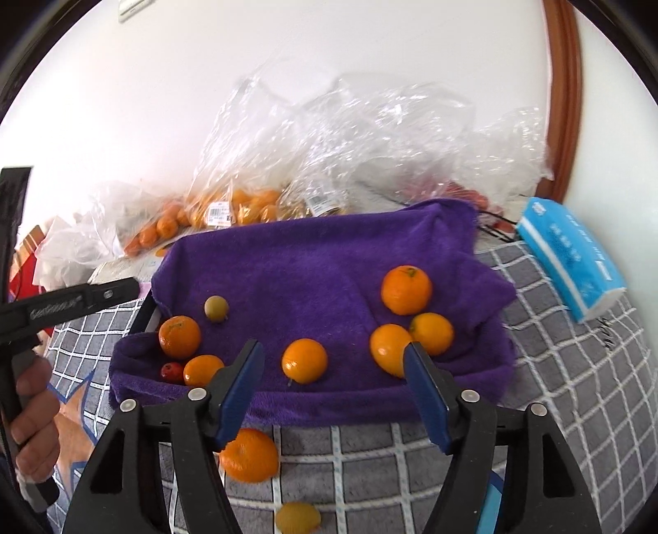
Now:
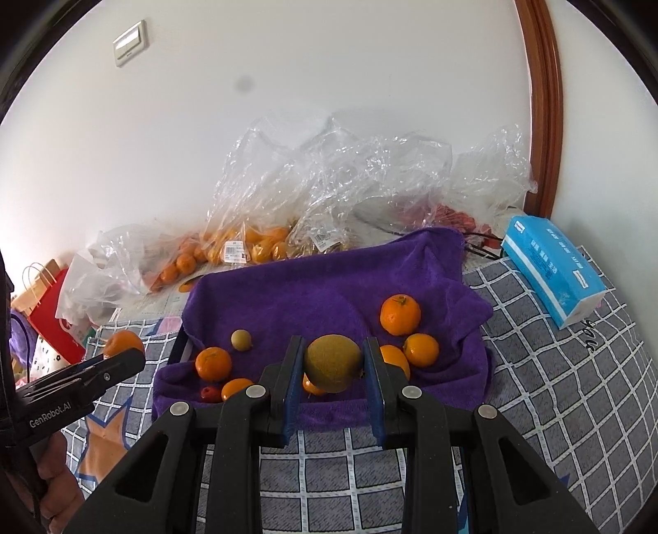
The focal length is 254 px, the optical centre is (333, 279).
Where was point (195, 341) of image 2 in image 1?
[163, 309]
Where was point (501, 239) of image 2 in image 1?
[514, 223]
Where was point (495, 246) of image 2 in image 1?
[508, 229]
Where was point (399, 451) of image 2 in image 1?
[400, 458]
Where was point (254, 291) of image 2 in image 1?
[236, 256]
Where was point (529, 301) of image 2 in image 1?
[547, 290]
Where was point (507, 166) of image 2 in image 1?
[524, 148]
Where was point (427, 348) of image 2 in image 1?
[440, 331]
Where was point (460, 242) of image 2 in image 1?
[472, 219]
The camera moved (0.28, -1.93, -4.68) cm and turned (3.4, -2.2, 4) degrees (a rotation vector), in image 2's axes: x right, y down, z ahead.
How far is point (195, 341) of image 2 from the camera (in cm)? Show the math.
Same point in image 1: (163, 309)
Lens distortion: too large to triangulate
Depth by eye: about 27.0 cm
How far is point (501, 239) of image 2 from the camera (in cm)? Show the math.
Same point in image 1: (514, 223)
Lens distortion: too large to triangulate
Depth by eye: about 33.5 cm
